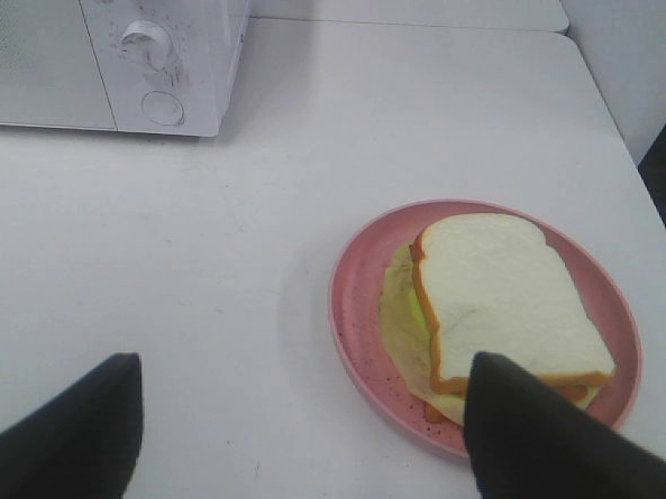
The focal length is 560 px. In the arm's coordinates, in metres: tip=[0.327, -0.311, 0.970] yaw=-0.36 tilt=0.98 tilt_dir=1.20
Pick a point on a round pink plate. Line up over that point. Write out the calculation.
Round pink plate: at (358, 282)
Spot straight below the gripper: below the picture
Offset right in the picture: about 0.051 m
Offset up in the picture: about 0.179 m
Picture right, in the arm's axes = (cos(yaw), sin(yaw)) = (cos(-0.36), sin(-0.36)) = (0.936, -0.352)
Picture up, in the arm's axes = (-sin(yaw), cos(yaw)) = (0.352, 0.936)
Move = offset right * picture right + offset up * picture up = 0.051 * (0.936, -0.352) + 0.179 * (0.352, 0.936) = (0.111, 0.150) m
Target = tip + move = (0.327, -0.311) + (0.111, 0.150) = (0.438, -0.161) m
Length of the move = sqrt(0.111^2 + 0.150^2) = 0.187 m
Lined up before moving (within 0.02 m)? 0.187 >= 0.02, so no
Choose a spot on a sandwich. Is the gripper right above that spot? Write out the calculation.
Sandwich: at (505, 299)
Spot straight below the gripper: below the picture
Offset right in the picture: about 0.138 m
Offset up in the picture: about 0.136 m
Picture right, in the arm's axes = (cos(yaw), sin(yaw)) = (cos(-0.36), sin(-0.36)) = (0.936, -0.352)
Picture up, in the arm's axes = (-sin(yaw), cos(yaw)) = (0.352, 0.936)
Move = offset right * picture right + offset up * picture up = 0.138 * (0.936, -0.352) + 0.136 * (0.352, 0.936) = (0.177, 0.079) m
Target = tip + move = (0.327, -0.311) + (0.177, 0.079) = (0.504, -0.232) m
Length of the move = sqrt(0.177^2 + 0.079^2) = 0.194 m
Lined up (within 0.02 m)? 0.194 >= 0.02, so no
